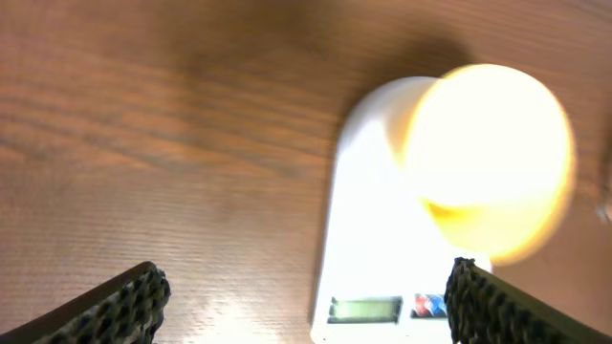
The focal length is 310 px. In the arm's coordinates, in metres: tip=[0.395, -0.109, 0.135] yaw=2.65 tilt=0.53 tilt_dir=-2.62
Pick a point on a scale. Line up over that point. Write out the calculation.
Scale: at (389, 253)
Where the gripper would land: (249, 213)
Error right in the image ≈ 0.107 m
Error up in the image ≈ -0.032 m
Image right, in the arm's axes = (cos(yaw), sin(yaw)) = (cos(2.65), sin(2.65)) = (-0.882, 0.472)
Image up, in the arm's axes = (-sin(yaw), cos(yaw)) = (-0.472, -0.882)
Move = error right × image right + error up × image up = 0.107 × (-0.882, 0.472) + (-0.032) × (-0.472, -0.882) = (-0.079, 0.079) m
New position = tip + move = (0.395, -0.109) + (-0.079, 0.079) = (0.316, -0.030) m
Distance to move = √((-0.079)² + 0.079²) = 0.112 m
Lined up to begin with (within 0.02 m)? 0.112 ≥ 0.02, so no
